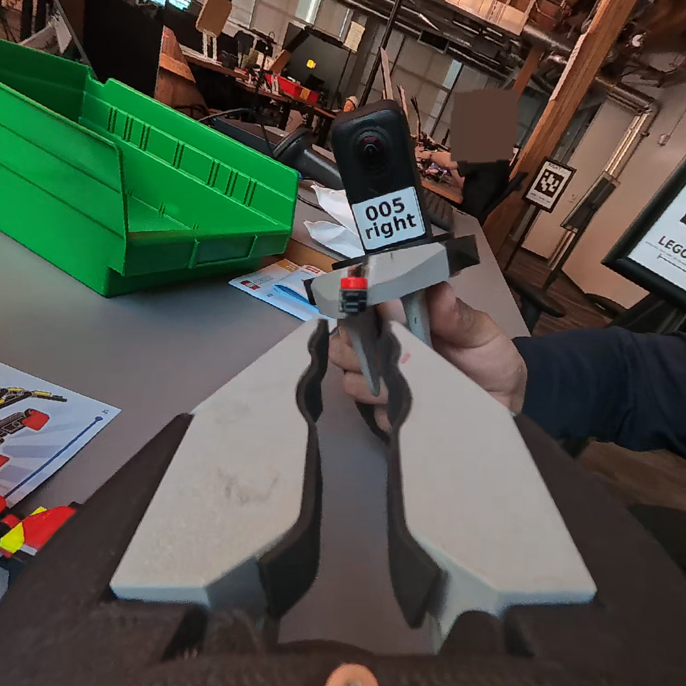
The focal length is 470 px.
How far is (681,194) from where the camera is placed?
622 millimetres

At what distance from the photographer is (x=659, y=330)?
0.67m

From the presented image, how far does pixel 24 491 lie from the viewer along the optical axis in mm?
181

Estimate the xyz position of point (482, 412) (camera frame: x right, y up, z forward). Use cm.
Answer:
(2.9, -1.5, 9.4)

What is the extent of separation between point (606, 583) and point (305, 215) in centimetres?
64.8

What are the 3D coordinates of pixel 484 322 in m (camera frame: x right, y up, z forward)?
(0.083, 0.010, 0.272)

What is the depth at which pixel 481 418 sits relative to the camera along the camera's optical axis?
9.2 centimetres

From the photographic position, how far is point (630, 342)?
37.8 centimetres

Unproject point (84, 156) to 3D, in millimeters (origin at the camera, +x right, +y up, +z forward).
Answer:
(-153, 109, 293)

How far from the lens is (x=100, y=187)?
295mm

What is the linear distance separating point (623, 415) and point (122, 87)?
1.932ft

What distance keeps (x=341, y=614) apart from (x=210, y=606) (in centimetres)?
14.6

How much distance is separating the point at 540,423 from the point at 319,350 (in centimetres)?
27.2

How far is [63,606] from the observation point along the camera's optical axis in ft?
0.20

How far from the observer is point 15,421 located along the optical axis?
0.693 feet

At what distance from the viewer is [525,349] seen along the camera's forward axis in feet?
1.13
